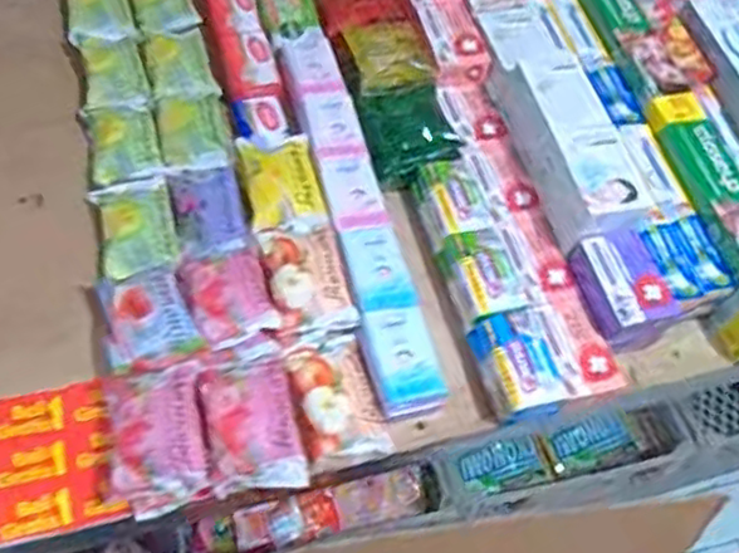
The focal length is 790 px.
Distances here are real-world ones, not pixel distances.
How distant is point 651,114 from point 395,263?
311mm

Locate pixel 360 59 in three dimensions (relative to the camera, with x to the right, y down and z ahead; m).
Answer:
(-0.010, -0.220, 0.801)

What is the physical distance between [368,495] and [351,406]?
64.5 centimetres

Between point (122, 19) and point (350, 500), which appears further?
point (350, 500)

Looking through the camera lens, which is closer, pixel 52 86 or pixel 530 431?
pixel 52 86

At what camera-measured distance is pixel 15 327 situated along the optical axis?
0.668m

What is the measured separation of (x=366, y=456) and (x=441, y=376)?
8.8cm

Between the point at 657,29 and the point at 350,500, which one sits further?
the point at 350,500

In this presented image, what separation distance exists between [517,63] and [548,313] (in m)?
0.249

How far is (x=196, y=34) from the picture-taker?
84.2 centimetres

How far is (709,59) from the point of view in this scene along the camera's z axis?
83.1cm

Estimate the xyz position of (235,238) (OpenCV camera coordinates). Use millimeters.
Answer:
(-117, -34, 693)

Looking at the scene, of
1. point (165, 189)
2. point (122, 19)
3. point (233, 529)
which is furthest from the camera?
point (233, 529)

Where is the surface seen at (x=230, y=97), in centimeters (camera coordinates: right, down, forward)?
(-13.8, -17.8, 78.7)

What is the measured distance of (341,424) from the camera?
62.3cm

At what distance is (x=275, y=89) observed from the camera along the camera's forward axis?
2.604 feet

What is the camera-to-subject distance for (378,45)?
31.52 inches

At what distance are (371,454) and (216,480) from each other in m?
0.125

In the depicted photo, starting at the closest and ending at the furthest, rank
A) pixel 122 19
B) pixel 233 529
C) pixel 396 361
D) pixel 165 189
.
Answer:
pixel 396 361, pixel 165 189, pixel 122 19, pixel 233 529

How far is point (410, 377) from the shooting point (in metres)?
0.632

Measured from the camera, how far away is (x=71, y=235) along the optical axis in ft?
2.309

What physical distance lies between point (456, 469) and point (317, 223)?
2.300ft

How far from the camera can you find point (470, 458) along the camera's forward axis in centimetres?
128.3
